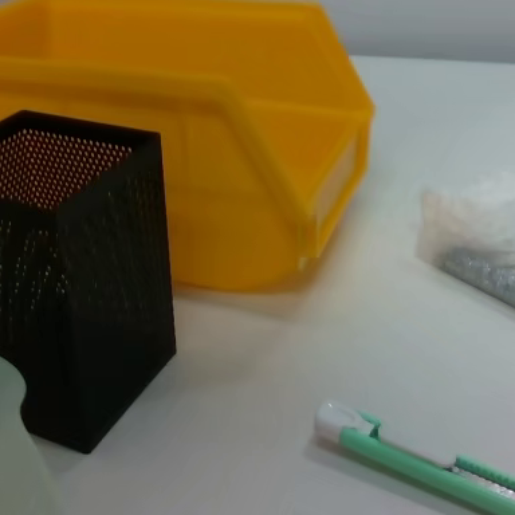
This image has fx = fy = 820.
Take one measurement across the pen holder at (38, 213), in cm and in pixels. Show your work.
Actual size ≈ 13.5 cm
Opposite edges: (26, 111), (52, 439)
Size in the image = √((52 − 26)² + (439 − 111)²) = 329 px
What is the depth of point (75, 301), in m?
0.288
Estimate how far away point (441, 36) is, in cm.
76.7
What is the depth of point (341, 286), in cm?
41.4
